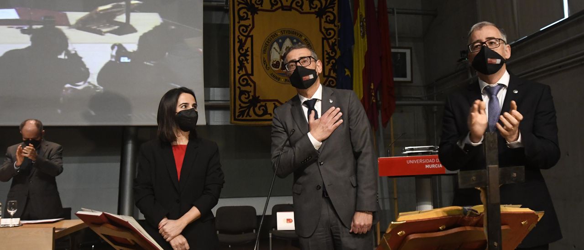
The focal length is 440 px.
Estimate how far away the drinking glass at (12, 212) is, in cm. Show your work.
Edges: (12, 200), (11, 226)
Real size ≈ 17.6 cm
Apparent size = sqrt((12 - 11)^2 + (226 - 200)^2) = 26 px
Depth = focal length * real size / apparent size = 440 * 17.6 / 26 = 297.8 cm
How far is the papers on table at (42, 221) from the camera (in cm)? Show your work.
Edges: (20, 222), (63, 220)
Real size ≈ 30.4 cm
Apparent size = sqrt((63 - 20)^2 + (222 - 220)^2) = 43 px
Depth = focal length * real size / apparent size = 440 * 30.4 / 43 = 311.1 cm
